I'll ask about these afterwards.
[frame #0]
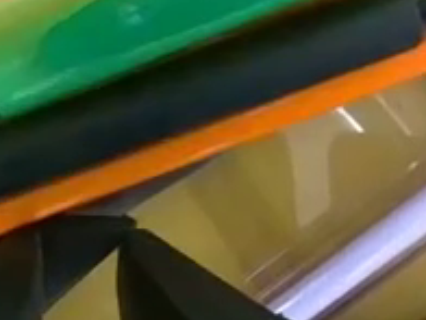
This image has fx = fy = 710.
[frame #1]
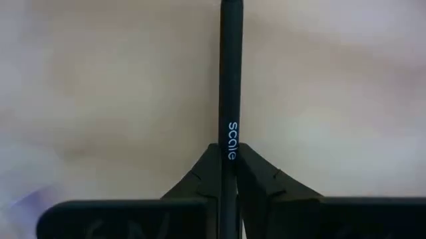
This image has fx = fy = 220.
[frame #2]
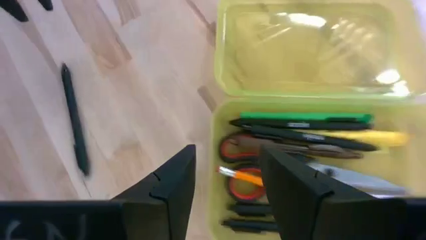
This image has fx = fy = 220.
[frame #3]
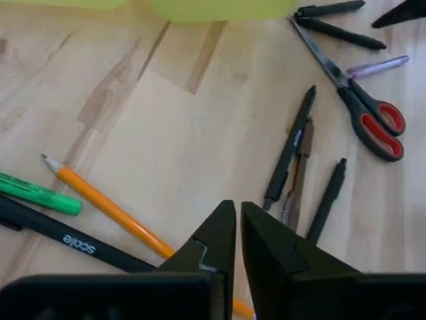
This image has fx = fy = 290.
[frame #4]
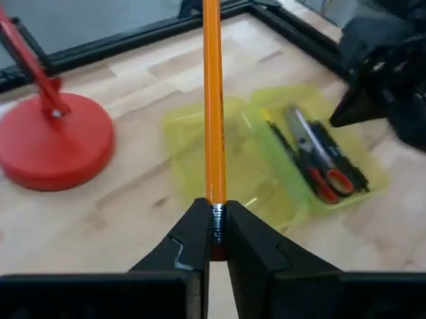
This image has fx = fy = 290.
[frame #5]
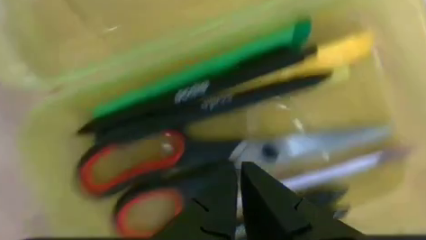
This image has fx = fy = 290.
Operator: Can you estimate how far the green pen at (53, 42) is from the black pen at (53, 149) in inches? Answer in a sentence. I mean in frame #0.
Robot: distance from the black pen at (53, 149) to the green pen at (53, 42) is roughly 0.6 in
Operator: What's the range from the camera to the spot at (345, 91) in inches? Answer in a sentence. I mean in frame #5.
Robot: Seen from the camera, the spot at (345, 91) lies at a depth of 7.5 in.
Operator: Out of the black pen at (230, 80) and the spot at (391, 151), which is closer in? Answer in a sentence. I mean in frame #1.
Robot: The black pen at (230, 80) and the spot at (391, 151) differ in depth, and the closer of them is the black pen at (230, 80).
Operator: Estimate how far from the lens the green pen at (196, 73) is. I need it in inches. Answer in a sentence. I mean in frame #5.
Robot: Along the camera's viewing axis, the green pen at (196, 73) is 7.1 in out.
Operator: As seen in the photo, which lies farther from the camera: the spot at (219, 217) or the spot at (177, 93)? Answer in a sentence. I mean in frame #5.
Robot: Out of the spot at (219, 217) and the spot at (177, 93), the one further from the camera is the spot at (177, 93).
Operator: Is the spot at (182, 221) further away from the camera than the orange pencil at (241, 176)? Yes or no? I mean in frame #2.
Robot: no
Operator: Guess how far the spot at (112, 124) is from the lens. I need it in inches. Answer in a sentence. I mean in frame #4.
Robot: The distance from the camera to the spot at (112, 124) comes out to 15.0 in.
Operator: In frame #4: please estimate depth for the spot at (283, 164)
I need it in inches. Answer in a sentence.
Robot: From the lens, the spot at (283, 164) is about 17.4 in away.
